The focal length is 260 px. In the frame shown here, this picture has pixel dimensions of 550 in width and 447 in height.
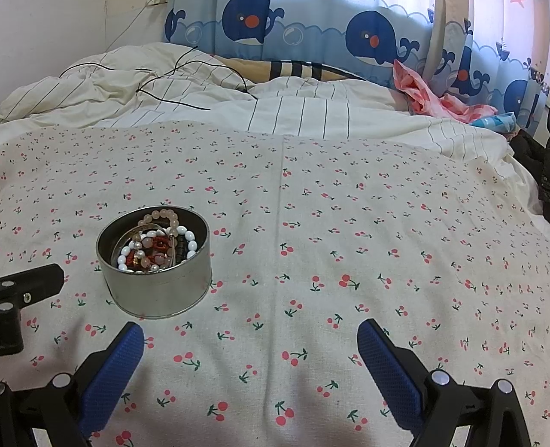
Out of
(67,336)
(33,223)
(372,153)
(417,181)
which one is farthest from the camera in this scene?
(372,153)

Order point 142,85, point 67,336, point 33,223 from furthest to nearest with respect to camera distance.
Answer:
point 142,85 > point 33,223 > point 67,336

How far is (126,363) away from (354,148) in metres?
0.477

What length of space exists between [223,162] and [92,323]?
11.92 inches

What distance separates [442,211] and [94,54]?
1.166m

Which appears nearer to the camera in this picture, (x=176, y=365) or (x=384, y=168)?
(x=176, y=365)

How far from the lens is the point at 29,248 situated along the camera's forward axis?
209 millimetres

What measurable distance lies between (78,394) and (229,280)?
0.178 m

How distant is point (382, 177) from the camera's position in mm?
402

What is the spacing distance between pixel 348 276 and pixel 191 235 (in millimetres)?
142

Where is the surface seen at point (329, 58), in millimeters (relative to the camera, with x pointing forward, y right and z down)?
(867, 223, -642)

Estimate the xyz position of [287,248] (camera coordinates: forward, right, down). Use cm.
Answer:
(25.3, 1.2, 2.4)

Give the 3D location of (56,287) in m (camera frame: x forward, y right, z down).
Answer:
(0.112, -0.127, 0.034)

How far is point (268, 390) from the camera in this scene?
5.68 inches

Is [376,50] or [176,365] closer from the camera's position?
[176,365]

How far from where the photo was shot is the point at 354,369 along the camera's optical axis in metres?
0.158

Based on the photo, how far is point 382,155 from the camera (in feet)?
1.493

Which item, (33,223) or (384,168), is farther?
(384,168)

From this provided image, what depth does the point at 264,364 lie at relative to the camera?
15.8cm

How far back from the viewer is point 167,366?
0.150 meters

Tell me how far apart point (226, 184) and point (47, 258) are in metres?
0.251

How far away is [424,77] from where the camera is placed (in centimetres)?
79.3

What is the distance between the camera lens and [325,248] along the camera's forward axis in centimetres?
25.5
